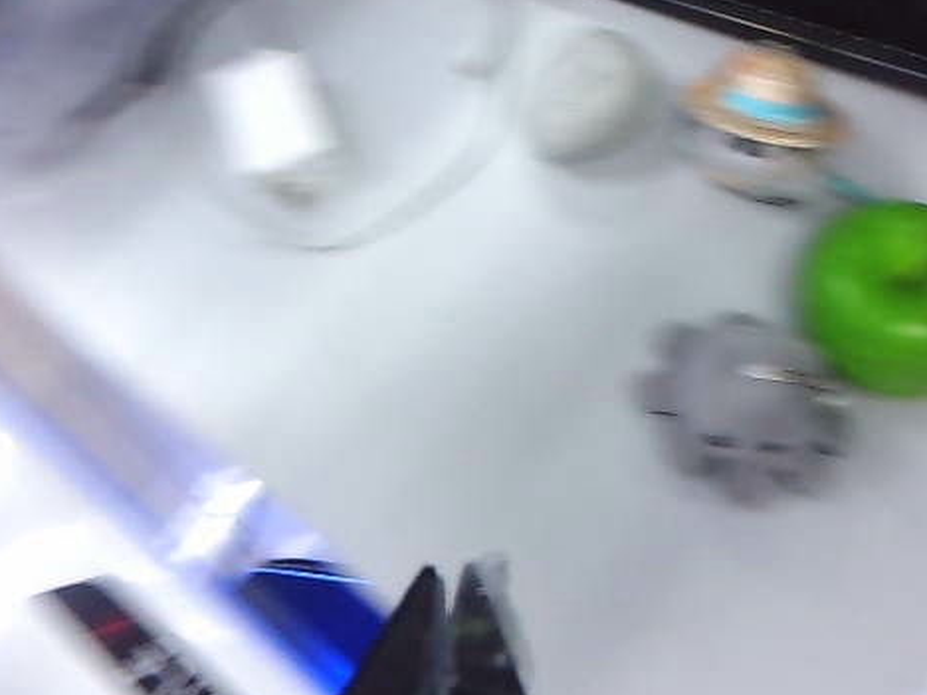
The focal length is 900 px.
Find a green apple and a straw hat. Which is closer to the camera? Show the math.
Green apple: pixel (904, 297), depth ≈ 34.8 cm
Straw hat: pixel (759, 94), depth ≈ 40.1 cm
Compare the depths: 34.8 < 40.1
Answer: green apple
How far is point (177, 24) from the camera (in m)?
0.535
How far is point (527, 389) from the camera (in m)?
0.419
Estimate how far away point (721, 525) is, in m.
0.383
